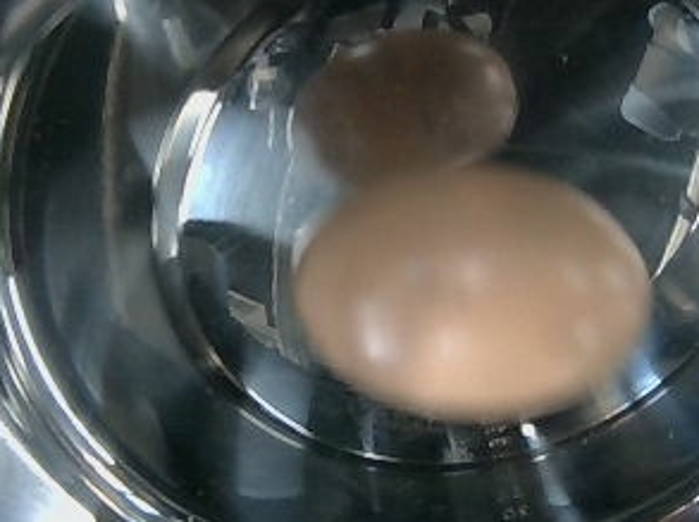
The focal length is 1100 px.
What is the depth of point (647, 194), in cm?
23.9
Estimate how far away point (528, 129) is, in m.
0.23
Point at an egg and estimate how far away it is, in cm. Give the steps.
Pixel: (478, 291)
Opposite edges: (294, 293), (650, 293)
Size in the image = 650 - 294 = 356 px
Physical size ≈ 7.6 cm
Distance = focal length * physical size / size in the image = 1100 * 7.6 / 356 = 23.5 cm
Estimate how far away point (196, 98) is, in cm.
21.2
